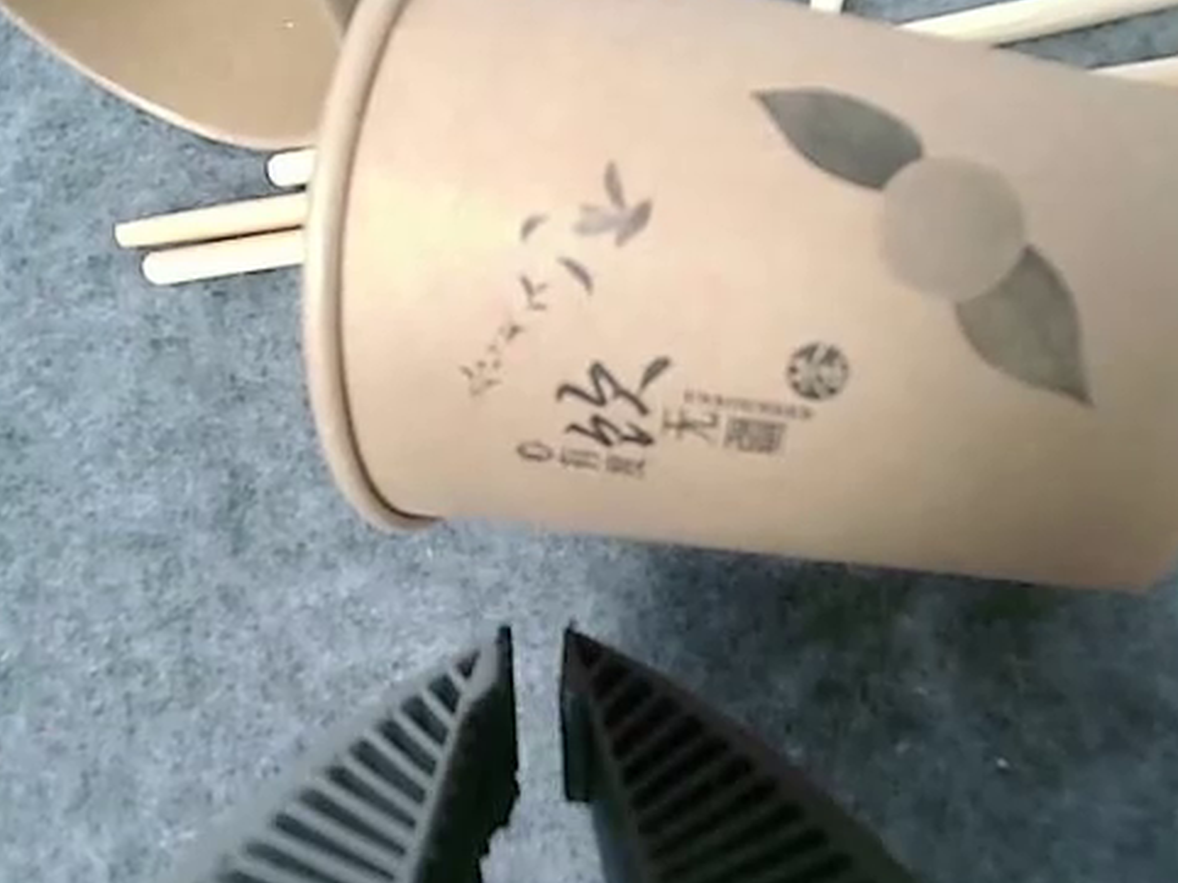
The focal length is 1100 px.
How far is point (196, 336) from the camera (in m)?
0.18
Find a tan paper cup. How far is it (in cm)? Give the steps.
Pixel: (683, 260)
Edges: (716, 545), (849, 21)
Apparent size = sqrt((849 - 716)^2 + (545 - 21)^2) = 541 px
Actual size: about 4.9 cm
Distance = focal length * actual size / apparent size = 1100 * 4.9 / 541 = 10.0 cm
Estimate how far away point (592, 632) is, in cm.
15.1
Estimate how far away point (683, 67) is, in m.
0.09
